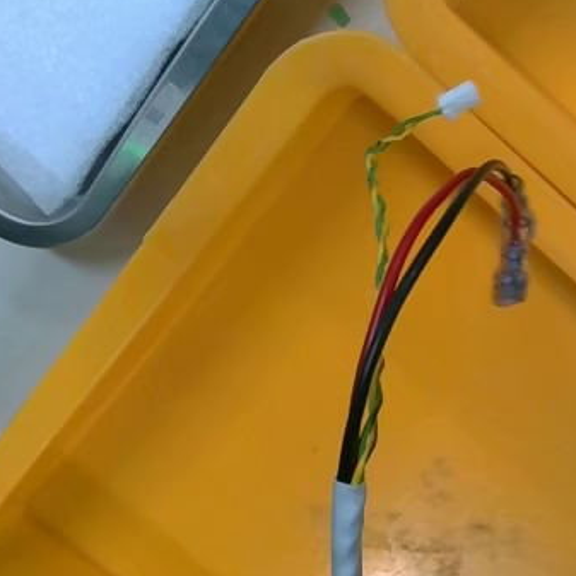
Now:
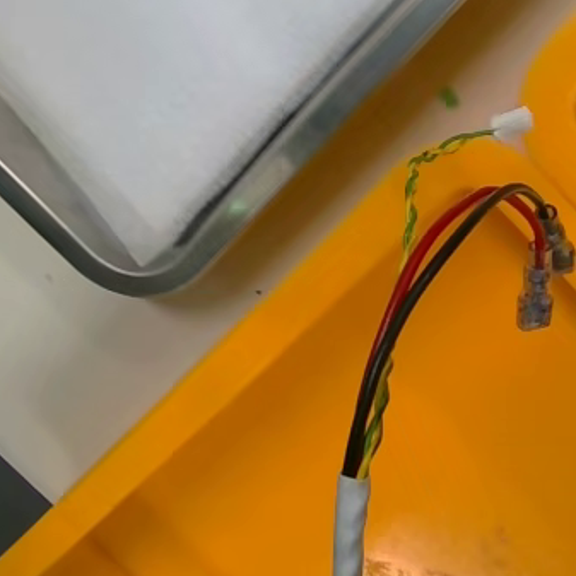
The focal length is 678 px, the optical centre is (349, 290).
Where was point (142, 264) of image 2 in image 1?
[49, 212]
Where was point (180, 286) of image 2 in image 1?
[83, 232]
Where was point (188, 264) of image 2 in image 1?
[88, 207]
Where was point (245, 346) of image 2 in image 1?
[140, 276]
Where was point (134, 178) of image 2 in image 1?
[30, 128]
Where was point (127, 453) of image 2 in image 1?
[37, 404]
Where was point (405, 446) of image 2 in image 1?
[336, 384]
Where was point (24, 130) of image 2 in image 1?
out of view
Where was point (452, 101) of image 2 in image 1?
[343, 18]
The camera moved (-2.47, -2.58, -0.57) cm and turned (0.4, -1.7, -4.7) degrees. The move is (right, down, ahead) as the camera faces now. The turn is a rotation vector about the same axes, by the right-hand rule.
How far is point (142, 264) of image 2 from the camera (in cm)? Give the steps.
Same point in image 1: (49, 212)
Lens distortion: small
Corrected for the turn = (49, 212) rotated by (-0.4, 1.7, 4.7) degrees = (80, 195)
Disparity in y = 195 - 264 = -69 px
Pixels from centre = 195 - 290 = -95 px
Depth = (focal length * move down - pixels from centre * move ahead) / disparity = (678 * (-2.58) - (-95) * (-0.57)) / (-69) = (-1749.24 - 54.15) / (-69) = -1803.39 / (-69) = 26.1 cm
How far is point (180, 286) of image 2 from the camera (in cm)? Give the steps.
Same point in image 1: (83, 232)
Lens distortion: small
Corrected for the turn = (83, 232) rotated by (-0.4, 1.7, 4.7) degrees = (111, 217)
Disparity in x = 111 - 180 = -69 px
Pixels from centre = 111 - 349 = -238 px
Depth = (focal length * move right - pixels from centre * move ahead) / disparity = (678 * (-2.47) - (-238) * (-0.57)) / (-69) = (-1674.66 - 135.66) / (-69) = -1810.32 / (-69) = 26.2 cm
